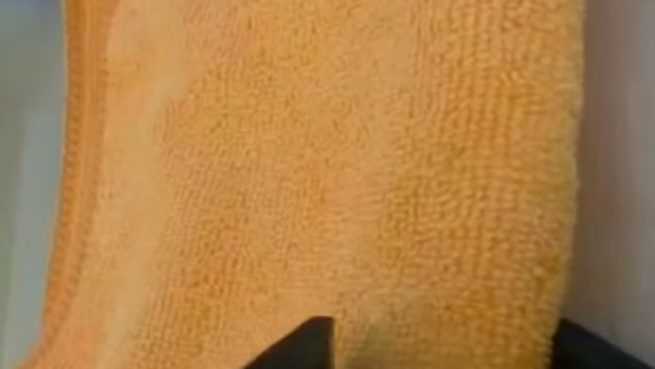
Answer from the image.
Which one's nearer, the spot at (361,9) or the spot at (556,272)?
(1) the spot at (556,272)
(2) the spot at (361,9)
(1)
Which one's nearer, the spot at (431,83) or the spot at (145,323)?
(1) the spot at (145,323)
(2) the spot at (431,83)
(2)
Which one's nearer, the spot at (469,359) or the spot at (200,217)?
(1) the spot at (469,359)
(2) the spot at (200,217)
(1)
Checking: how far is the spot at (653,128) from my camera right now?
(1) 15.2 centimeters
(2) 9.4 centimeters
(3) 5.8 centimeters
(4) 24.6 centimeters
(2)
